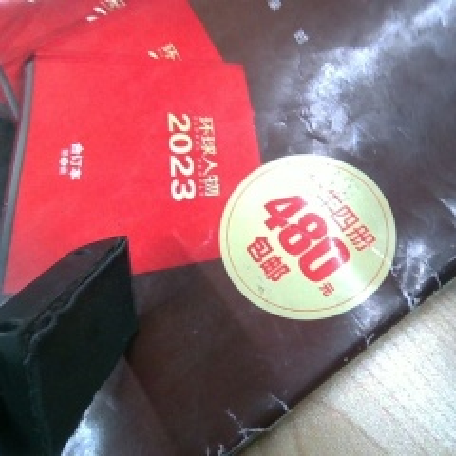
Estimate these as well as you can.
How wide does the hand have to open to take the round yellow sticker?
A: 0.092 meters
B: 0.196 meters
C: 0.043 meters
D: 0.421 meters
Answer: C
